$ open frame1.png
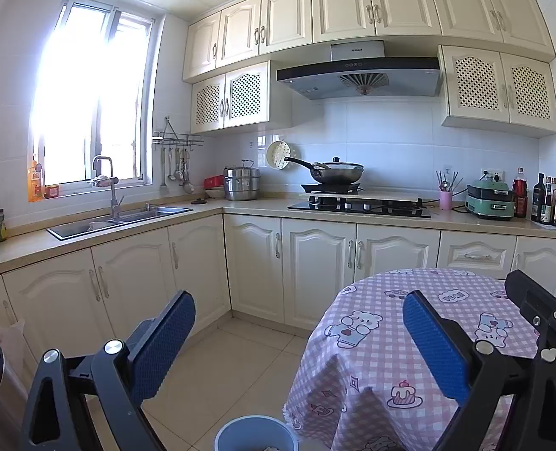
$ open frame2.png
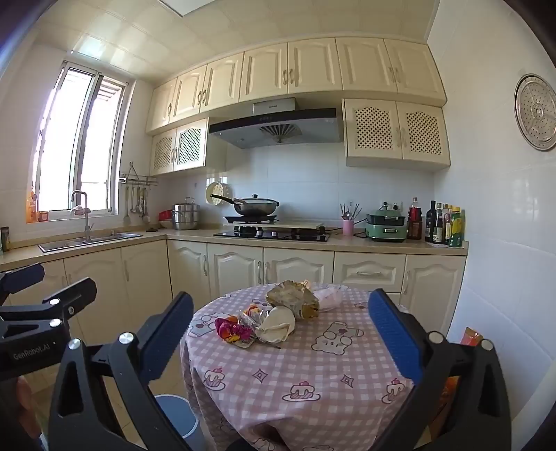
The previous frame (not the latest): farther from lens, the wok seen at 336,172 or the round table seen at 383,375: the wok
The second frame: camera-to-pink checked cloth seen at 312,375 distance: 29.8 cm
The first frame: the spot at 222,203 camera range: 177.5 cm
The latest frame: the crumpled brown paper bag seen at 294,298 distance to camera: 44.8 cm
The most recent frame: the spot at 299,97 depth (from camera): 128.9 cm
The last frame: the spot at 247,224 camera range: 146.9 cm
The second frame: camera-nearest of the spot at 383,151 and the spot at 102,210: the spot at 383,151
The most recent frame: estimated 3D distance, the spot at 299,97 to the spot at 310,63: 29.5 cm
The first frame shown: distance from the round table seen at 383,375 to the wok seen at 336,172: 125.9 cm
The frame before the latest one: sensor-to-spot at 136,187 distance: 163.7 cm
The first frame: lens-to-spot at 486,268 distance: 93.5 cm
